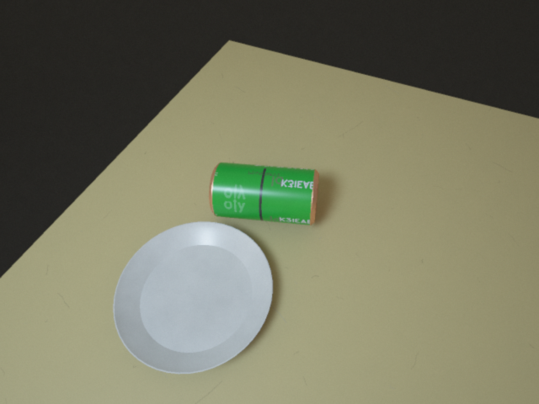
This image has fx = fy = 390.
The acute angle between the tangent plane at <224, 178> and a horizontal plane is 12°.
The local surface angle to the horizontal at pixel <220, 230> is 36°.
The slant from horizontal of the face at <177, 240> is 33°.
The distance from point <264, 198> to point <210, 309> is 133 mm.
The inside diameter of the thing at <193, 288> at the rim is 167 mm.
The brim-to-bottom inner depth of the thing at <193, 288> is 15 mm.
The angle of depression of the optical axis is 54°.
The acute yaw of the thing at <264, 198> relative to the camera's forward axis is 76°.
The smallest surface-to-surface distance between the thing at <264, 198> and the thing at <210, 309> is 8 mm.
